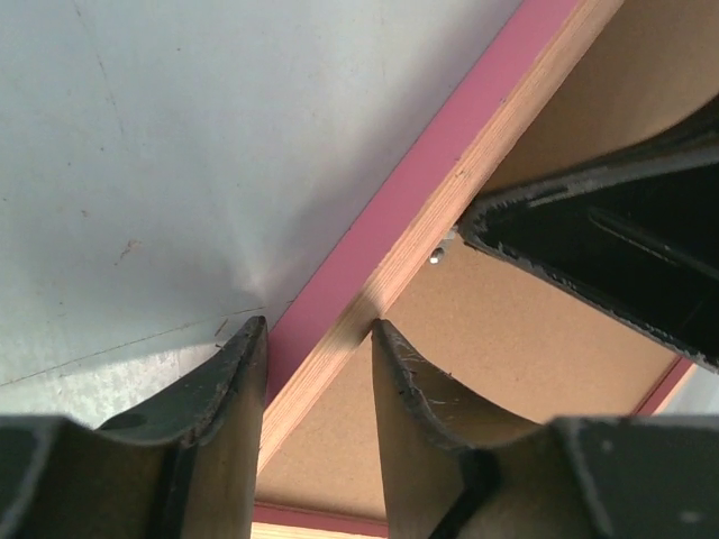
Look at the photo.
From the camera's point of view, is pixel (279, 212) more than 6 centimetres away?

Yes.

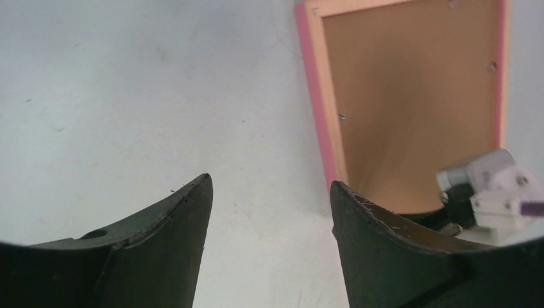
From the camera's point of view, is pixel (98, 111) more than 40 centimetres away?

No.

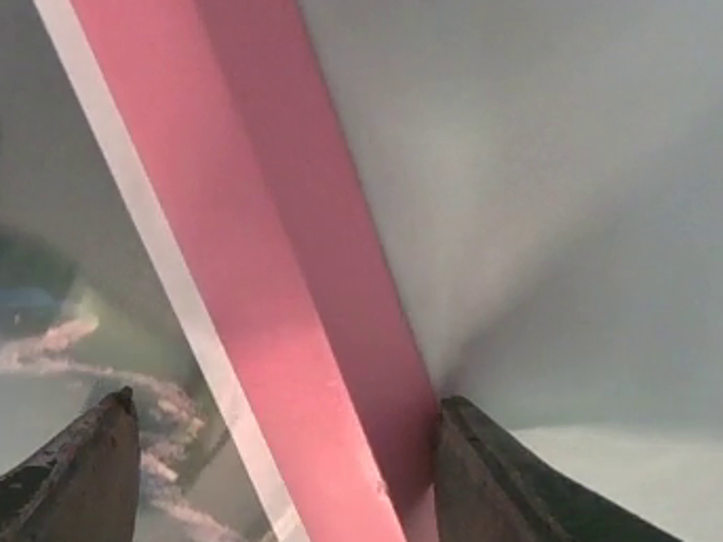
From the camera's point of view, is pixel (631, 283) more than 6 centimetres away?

Yes.

